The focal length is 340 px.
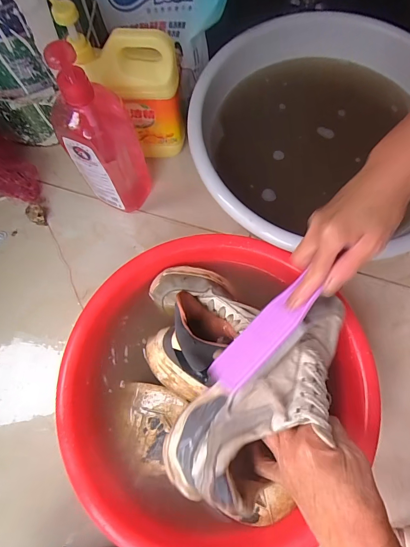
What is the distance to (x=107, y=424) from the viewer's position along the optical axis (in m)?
0.41

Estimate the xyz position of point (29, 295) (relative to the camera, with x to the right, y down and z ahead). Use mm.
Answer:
(-287, 37, 561)

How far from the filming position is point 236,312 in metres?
0.45

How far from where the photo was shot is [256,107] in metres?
0.55

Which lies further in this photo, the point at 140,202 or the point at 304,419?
the point at 140,202

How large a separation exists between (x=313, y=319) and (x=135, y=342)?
0.23 m

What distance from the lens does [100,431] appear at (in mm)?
407

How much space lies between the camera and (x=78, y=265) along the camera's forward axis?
574 mm

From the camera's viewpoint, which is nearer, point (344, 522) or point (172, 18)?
point (344, 522)

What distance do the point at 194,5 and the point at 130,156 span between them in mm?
218

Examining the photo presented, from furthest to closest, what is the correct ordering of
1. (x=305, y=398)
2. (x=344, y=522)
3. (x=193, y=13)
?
(x=193, y=13), (x=305, y=398), (x=344, y=522)

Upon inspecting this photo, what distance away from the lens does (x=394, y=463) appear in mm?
494

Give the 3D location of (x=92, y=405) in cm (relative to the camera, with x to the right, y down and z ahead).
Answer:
(-13.7, 16.0, 41.6)

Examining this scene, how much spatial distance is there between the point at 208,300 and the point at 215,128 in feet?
0.92

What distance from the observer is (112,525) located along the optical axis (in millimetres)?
355

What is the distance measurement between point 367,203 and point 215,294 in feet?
0.71

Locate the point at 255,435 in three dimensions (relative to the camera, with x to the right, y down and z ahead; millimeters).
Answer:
(44, 141, 297)

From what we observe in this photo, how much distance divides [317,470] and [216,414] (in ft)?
0.31

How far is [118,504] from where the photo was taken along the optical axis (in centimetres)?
36.8

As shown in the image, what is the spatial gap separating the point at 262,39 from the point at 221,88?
3.66 inches

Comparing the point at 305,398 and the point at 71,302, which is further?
the point at 71,302

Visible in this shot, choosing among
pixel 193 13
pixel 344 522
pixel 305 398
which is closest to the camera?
pixel 344 522

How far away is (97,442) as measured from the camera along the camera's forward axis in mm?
399
